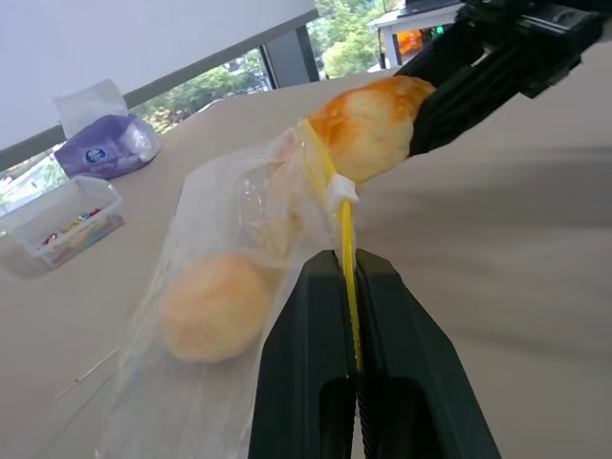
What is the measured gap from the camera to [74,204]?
0.407 meters

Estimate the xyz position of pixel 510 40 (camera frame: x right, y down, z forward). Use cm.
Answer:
(8.7, -8.1, 15.9)

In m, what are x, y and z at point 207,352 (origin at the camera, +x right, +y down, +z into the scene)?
(-0.046, 0.057, 0.175)

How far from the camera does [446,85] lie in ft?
0.547

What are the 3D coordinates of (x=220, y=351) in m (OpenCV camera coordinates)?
(-0.040, 0.056, 0.174)

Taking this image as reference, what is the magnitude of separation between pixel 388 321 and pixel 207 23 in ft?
3.393

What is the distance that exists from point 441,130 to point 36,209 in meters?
0.429

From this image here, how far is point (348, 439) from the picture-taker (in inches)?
2.52

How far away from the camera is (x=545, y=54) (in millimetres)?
153

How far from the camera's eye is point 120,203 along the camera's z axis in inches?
15.52

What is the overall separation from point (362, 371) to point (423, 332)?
0.043 feet

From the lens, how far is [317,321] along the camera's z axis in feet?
0.218

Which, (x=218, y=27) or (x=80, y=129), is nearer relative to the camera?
(x=80, y=129)

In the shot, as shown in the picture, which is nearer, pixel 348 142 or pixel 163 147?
pixel 348 142

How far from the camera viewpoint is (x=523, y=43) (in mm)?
154

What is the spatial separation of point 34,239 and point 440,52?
0.407 metres

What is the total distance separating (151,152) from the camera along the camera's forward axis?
54.8 centimetres

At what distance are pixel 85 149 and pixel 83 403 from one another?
1.413ft

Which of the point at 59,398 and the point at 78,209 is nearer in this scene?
the point at 59,398

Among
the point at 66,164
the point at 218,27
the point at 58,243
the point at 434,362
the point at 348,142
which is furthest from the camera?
the point at 218,27

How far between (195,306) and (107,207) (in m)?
0.262

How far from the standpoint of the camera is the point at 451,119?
0.170 m

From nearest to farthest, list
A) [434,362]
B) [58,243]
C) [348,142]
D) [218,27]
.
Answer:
[434,362] < [348,142] < [58,243] < [218,27]
